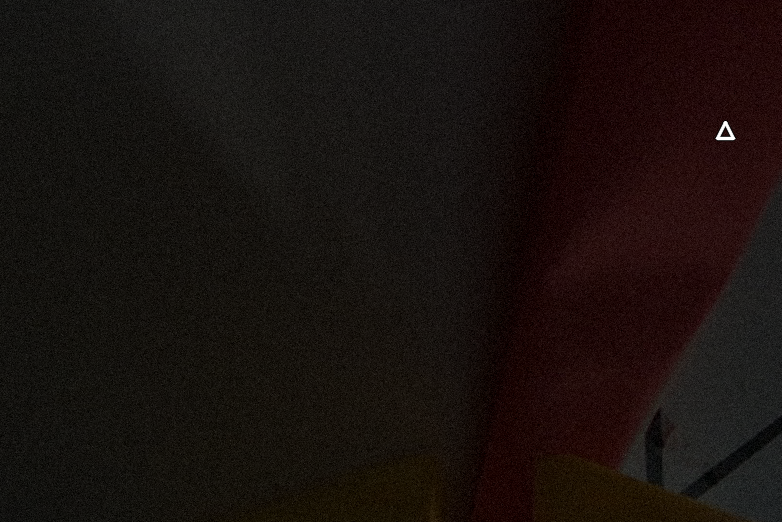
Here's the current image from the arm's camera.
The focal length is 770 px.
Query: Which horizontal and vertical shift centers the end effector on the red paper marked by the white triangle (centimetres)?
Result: 3.4 right, 3.5 up
